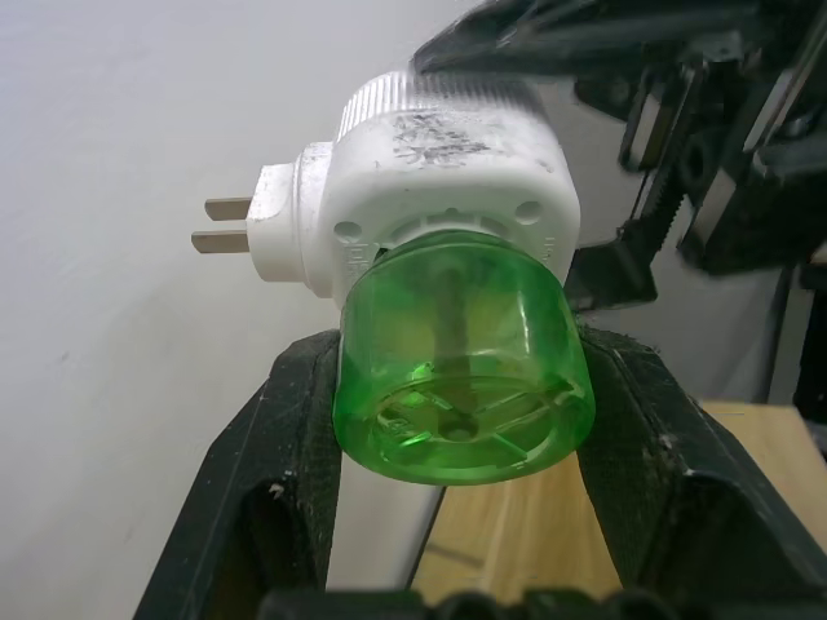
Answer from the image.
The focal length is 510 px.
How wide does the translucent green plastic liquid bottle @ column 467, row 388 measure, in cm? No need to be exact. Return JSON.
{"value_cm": 4}
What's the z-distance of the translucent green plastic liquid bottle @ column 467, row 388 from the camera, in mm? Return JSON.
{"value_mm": 71}
